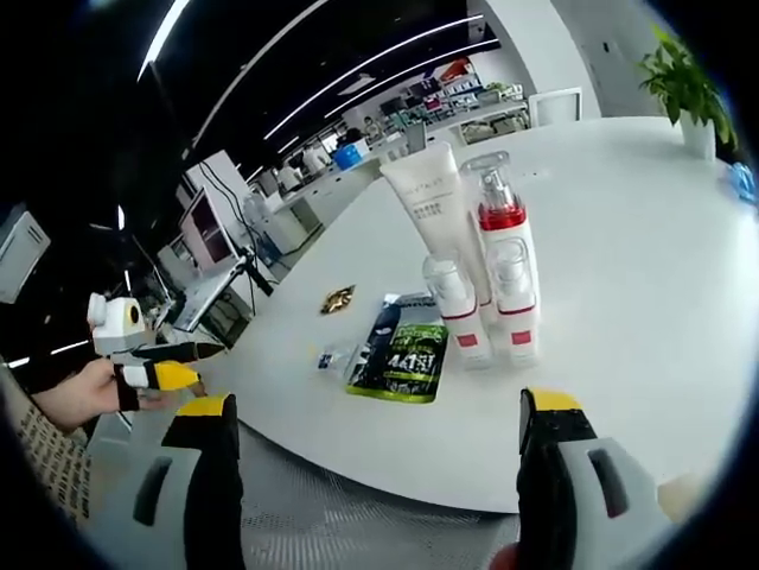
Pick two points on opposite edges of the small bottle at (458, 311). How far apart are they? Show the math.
True span ≈ 2.8 cm
Edge pixels: (442, 318), (477, 303)
Apparent span = √((477 - 442)² + (318 - 303)²) = 38 px
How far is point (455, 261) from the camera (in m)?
0.16
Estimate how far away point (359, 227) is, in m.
0.72
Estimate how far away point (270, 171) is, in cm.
482.4
